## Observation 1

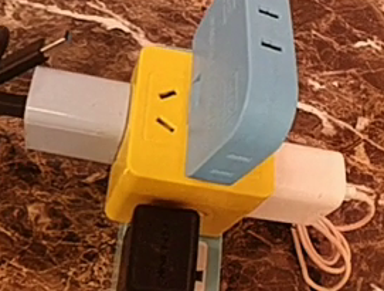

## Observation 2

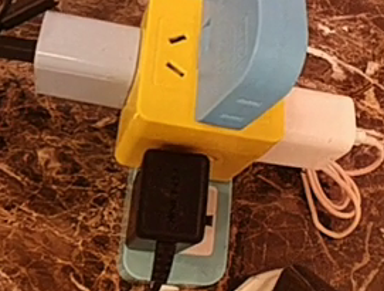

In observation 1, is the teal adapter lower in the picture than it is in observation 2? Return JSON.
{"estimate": "yes"}

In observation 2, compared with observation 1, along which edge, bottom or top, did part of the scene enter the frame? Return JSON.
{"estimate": "bottom"}

